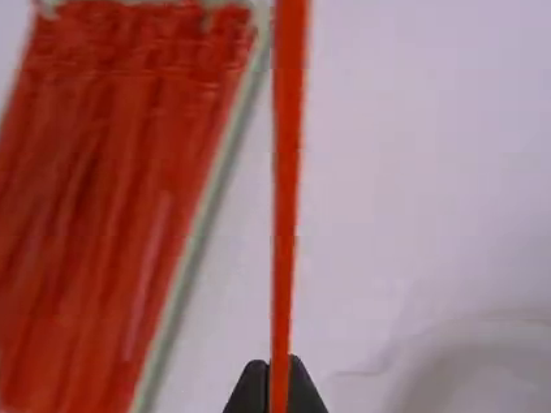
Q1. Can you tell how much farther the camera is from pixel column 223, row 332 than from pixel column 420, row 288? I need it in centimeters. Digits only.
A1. 5.3

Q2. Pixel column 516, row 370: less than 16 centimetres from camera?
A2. no

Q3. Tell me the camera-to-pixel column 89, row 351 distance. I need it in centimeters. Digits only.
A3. 33.7

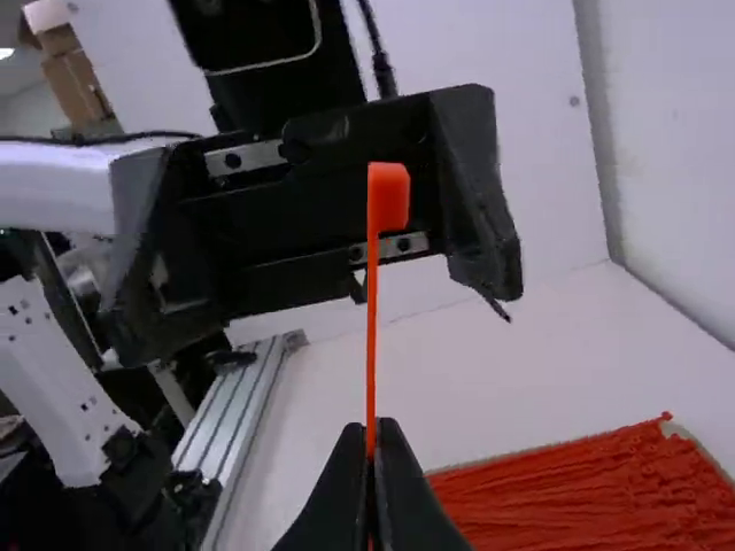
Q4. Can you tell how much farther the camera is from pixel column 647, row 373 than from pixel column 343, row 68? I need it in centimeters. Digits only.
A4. 41.7

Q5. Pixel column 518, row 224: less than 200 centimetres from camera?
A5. yes

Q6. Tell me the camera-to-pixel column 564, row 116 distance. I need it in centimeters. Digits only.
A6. 75.0

